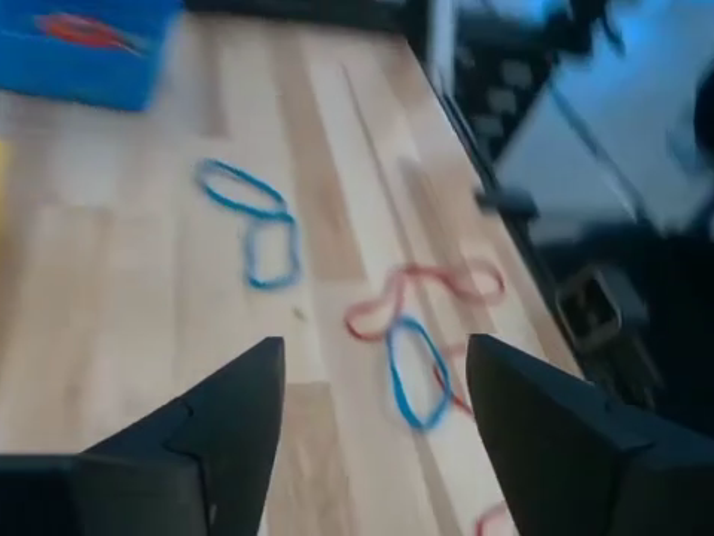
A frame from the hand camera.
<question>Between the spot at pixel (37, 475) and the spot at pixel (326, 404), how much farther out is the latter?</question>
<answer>25.2 cm</answer>
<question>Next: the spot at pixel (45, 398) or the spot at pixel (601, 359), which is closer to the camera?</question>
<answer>the spot at pixel (45, 398)</answer>
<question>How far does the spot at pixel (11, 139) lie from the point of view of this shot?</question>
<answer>34.7 cm</answer>
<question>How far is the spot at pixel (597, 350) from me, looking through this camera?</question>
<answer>34.5 cm</answer>
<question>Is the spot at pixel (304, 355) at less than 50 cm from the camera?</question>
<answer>yes</answer>
